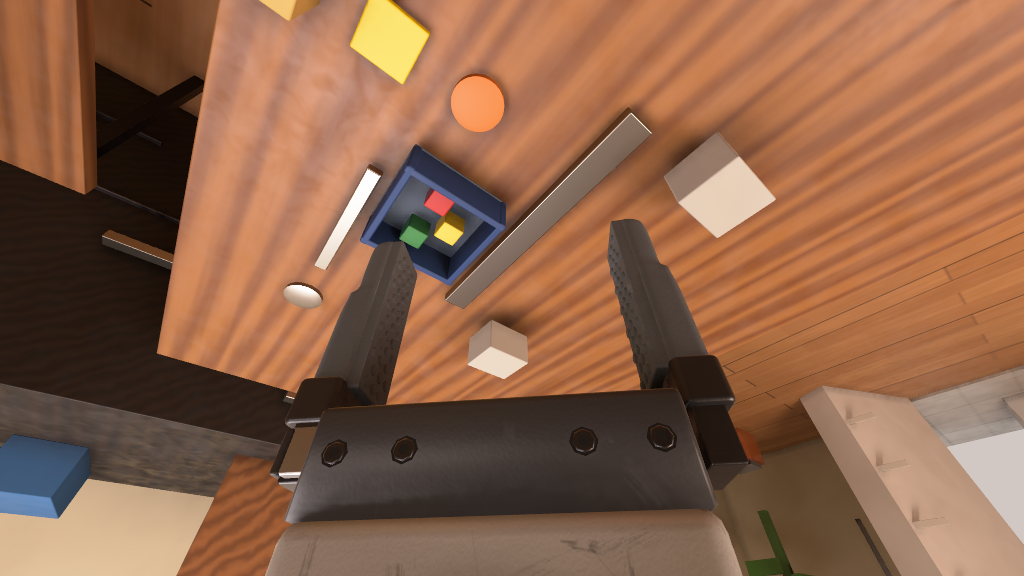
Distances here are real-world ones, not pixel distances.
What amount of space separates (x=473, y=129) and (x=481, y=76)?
4.8 cm

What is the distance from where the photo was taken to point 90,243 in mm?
790

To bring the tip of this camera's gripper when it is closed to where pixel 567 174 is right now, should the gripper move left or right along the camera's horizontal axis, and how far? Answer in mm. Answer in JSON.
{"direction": "right", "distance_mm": 61}

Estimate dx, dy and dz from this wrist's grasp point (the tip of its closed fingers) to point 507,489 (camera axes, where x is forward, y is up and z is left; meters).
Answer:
(-0.070, -0.046, -0.001)

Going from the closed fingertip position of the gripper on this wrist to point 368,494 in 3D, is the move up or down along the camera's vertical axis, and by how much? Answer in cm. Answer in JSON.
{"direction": "down", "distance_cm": 4.8}

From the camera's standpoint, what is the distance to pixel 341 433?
6.9cm

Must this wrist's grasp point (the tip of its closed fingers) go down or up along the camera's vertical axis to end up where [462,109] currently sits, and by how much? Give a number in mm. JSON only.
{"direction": "up", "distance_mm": 155}

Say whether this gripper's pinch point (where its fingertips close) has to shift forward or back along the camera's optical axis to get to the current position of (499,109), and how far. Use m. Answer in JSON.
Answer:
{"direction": "forward", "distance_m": 0.221}

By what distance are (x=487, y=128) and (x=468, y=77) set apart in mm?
48

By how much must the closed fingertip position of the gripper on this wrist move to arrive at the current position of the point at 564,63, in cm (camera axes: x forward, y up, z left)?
(20.2, 18.7, -4.8)

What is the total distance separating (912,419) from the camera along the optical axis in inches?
91.92

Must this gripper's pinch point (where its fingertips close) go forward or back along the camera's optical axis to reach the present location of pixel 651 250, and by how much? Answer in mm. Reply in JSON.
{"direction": "back", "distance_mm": 21}

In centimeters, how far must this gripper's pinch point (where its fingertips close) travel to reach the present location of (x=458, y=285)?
39.7

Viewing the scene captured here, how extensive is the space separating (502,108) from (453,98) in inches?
1.82

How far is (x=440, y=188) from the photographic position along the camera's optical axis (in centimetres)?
37.2

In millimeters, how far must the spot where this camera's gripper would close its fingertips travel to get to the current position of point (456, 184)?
285

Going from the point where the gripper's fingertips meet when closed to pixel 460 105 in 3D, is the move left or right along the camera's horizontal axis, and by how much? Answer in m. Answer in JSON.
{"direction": "left", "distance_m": 0.047}

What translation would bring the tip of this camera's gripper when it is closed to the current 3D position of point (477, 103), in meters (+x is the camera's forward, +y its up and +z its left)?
(0.217, 0.158, 0.031)

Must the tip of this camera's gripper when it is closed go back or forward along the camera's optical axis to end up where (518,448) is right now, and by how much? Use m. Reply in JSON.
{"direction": "back", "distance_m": 0.066}

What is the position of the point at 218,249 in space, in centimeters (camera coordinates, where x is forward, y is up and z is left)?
(48.7, 5.0, 38.5)
